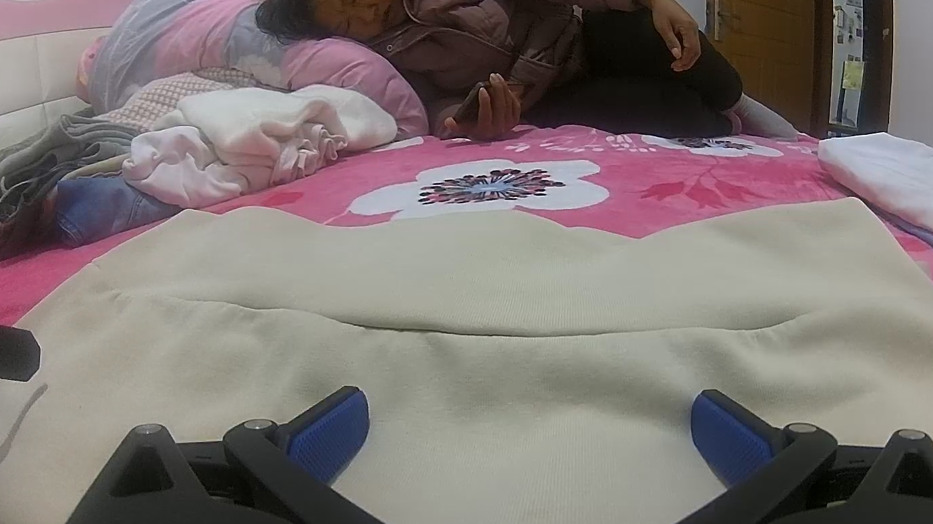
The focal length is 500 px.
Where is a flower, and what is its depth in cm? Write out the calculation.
Location: (454, 191)
Edge pixels: (365, 193), (589, 181)
Size in the image = √((589 − 365)² + (193 − 181)²) = 224 px
True size ≈ 23.0 cm
Distance from the camera = focal length × true size / size in the image = 500 × 23.0 / 224 = 51.3 cm
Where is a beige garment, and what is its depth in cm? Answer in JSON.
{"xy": [528, 361], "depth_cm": 15.8}
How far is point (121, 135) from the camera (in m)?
0.499
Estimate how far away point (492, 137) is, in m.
0.726
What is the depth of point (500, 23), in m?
0.823
